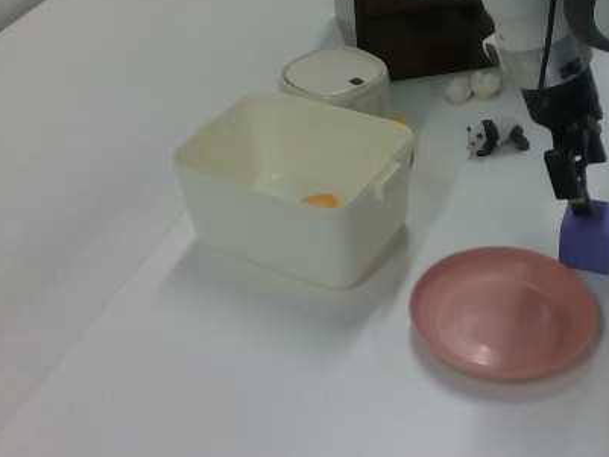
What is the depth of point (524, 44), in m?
0.901
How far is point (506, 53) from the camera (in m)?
0.926
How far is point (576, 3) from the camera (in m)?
0.795
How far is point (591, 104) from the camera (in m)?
0.954
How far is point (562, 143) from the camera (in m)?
0.964
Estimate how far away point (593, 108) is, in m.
0.957
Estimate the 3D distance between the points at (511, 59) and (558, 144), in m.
0.108
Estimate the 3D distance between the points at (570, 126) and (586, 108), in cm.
2.5
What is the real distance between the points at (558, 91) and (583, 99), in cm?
3.2
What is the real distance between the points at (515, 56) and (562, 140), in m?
0.113
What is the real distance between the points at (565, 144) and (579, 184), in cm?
4.8
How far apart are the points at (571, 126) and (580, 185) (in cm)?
6.5
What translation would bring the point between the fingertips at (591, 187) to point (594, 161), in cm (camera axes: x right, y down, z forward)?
1.1, -3.0, 3.0
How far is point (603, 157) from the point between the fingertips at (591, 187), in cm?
4.5
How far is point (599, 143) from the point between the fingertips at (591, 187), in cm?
5.2
